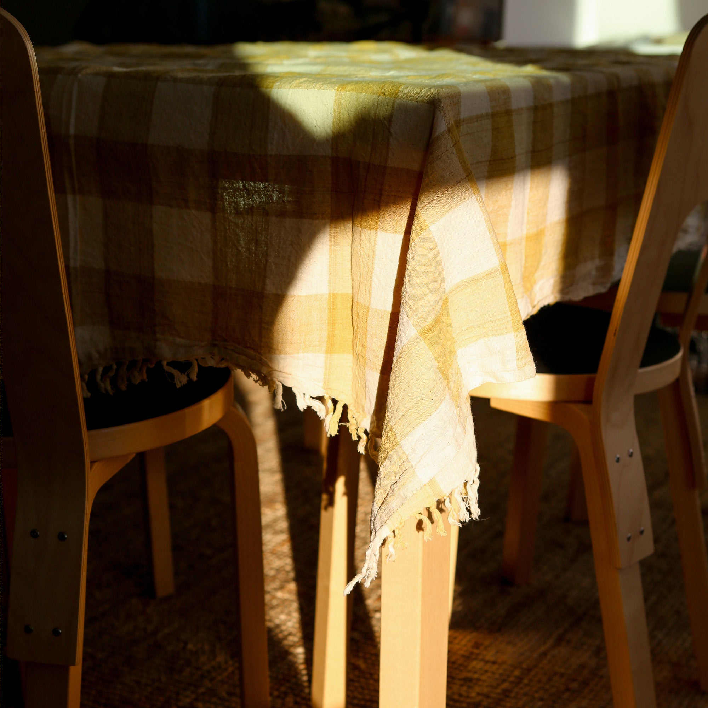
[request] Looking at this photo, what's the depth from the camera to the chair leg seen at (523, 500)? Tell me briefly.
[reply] Maybe 8.6 ft.
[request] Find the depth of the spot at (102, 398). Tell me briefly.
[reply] It's about 6.2 ft away.
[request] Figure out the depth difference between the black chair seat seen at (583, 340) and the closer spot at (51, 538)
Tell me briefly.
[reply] It's 1.2 ft farther away.
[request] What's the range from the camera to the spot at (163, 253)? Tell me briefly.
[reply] The spot at (163, 253) sits about 6.0 ft away.
